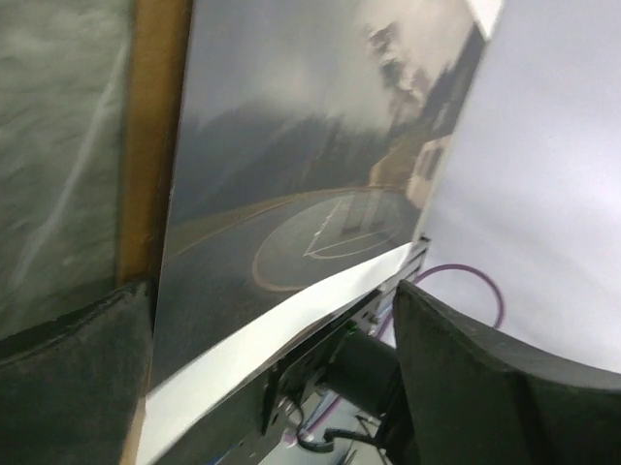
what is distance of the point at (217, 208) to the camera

0.174 m

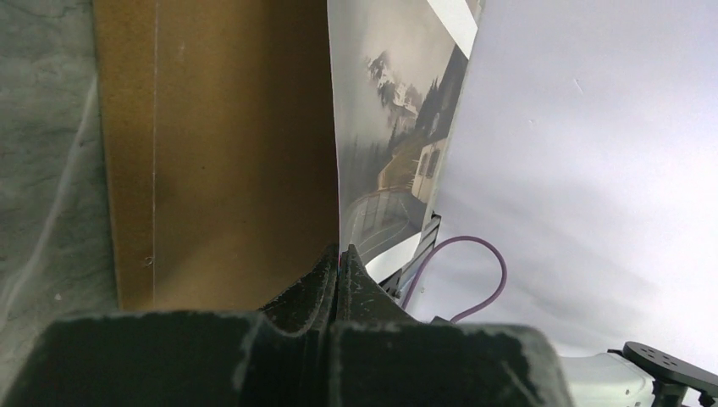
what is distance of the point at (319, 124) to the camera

0.212 m

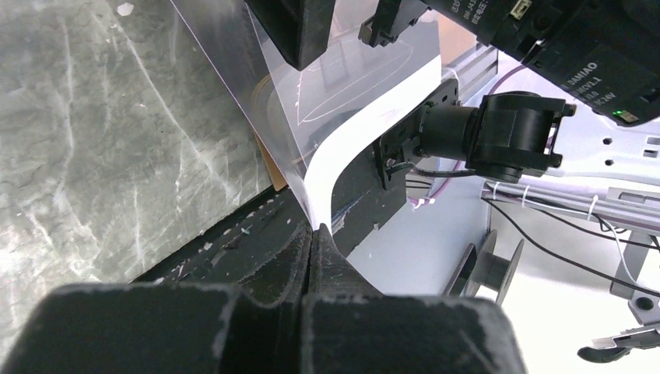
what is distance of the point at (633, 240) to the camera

0.573 m

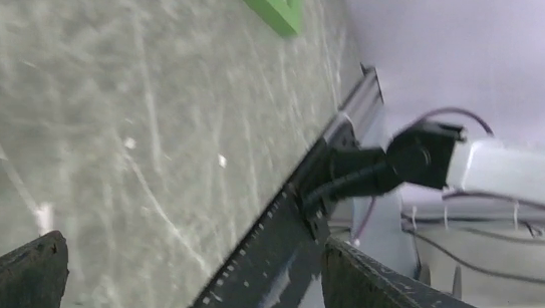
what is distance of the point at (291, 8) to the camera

0.489 m

